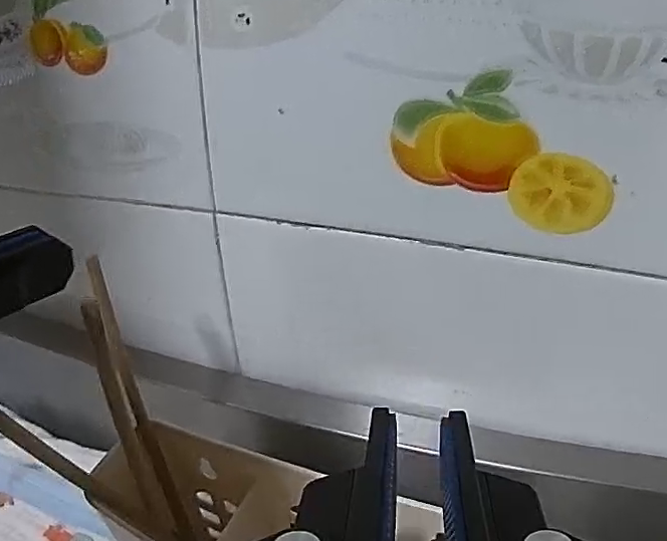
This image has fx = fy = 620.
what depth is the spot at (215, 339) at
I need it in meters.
0.380 m
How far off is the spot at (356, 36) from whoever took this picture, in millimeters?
254 mm
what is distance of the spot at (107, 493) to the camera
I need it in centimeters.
27.1 cm
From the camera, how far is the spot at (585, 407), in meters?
0.301 m
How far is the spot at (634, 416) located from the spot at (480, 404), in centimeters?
8.4 cm
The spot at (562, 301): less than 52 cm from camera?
Yes
